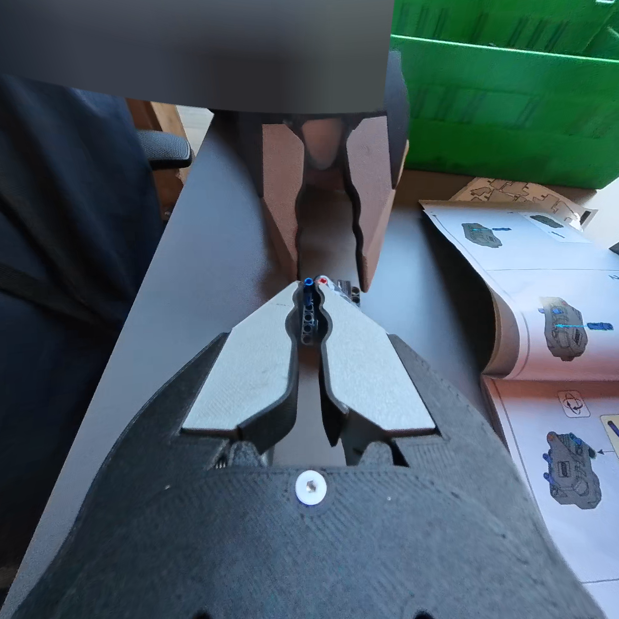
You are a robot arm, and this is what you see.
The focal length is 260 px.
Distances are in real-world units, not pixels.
How far from the spot at x=608, y=528 is the spot at x=99, y=371? Tell me briefly.
Answer: Somewhere around 340 mm.
which one is more distant the spot at x=99, y=371 or the spot at x=307, y=132
Tell me briefly.
Answer: My answer is the spot at x=99, y=371.
What's the camera depth reading for the spot at x=369, y=239? Tell me briefly.
Answer: 158 mm, roughly.
What's the depth to the spot at x=608, y=528? Tell me briefly.
Answer: Somewhere near 138 mm.
What's the range from the camera to the spot at x=407, y=341? Tell me briefly.
Answer: It's about 186 mm away.
In this image, is the spot at x=282, y=239 over 320 mm away from the camera? (yes/no)
Answer: No.
